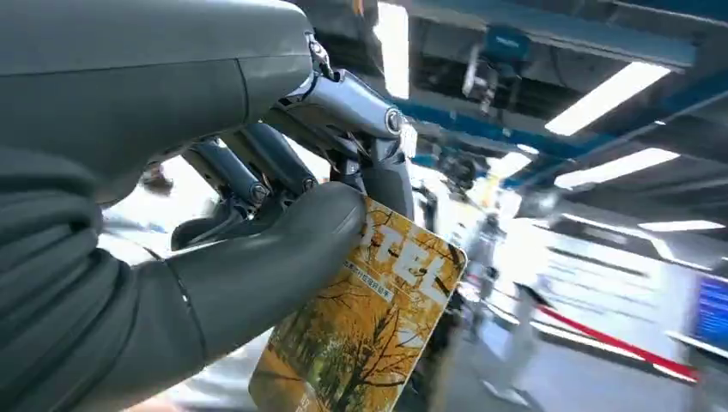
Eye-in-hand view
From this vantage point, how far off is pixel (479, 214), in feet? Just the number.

6.5

